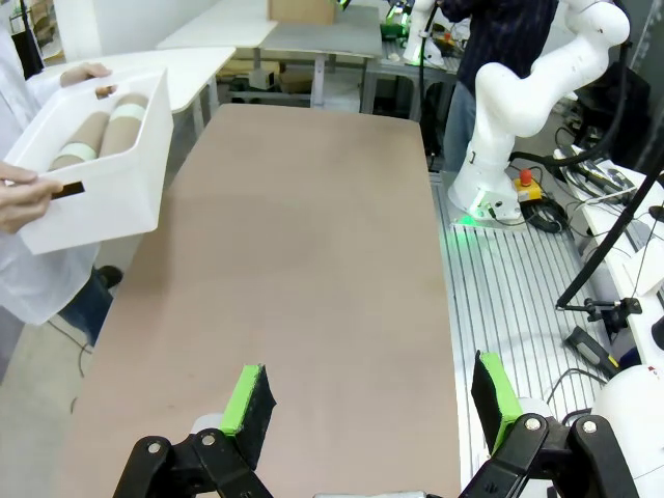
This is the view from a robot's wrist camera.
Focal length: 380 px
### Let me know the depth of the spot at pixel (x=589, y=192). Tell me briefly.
It's 0.997 metres away.

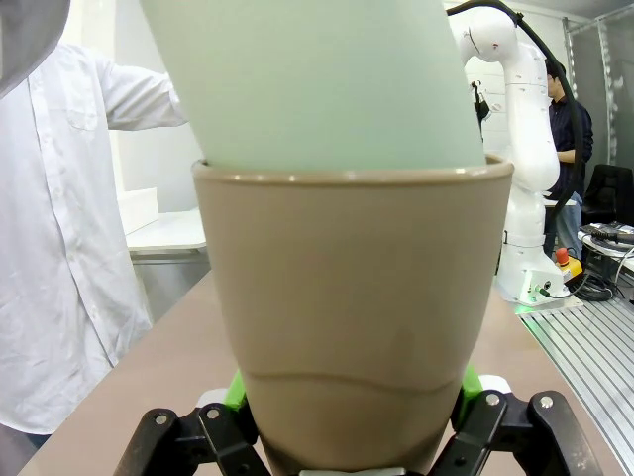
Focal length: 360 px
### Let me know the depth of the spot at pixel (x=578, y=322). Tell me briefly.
It's 0.685 metres away.

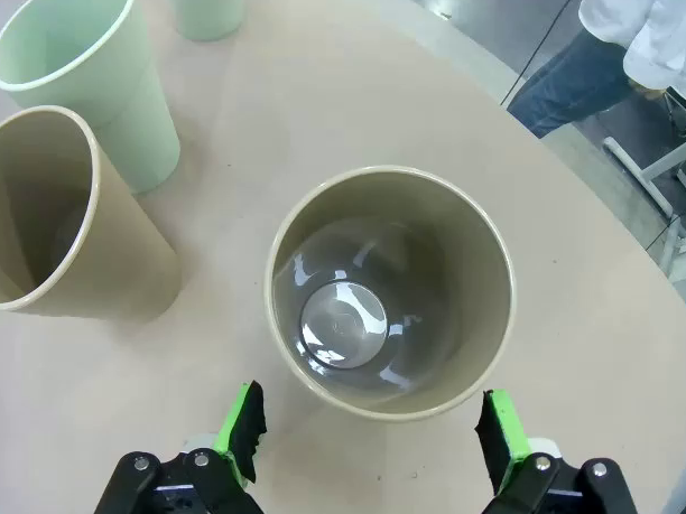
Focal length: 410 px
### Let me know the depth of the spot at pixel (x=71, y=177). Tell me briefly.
It's 0.189 metres away.

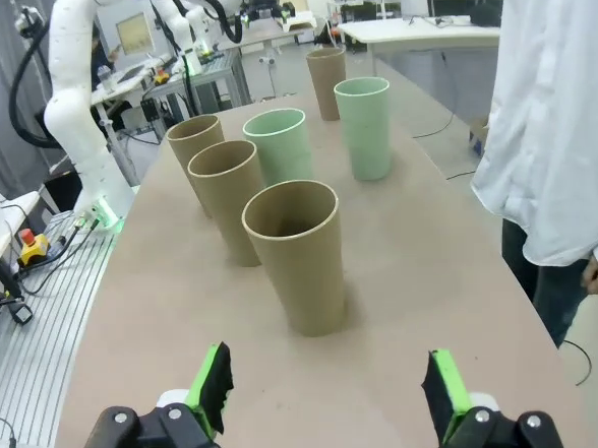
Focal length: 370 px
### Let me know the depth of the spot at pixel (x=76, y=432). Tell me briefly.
It's 0.336 metres away.

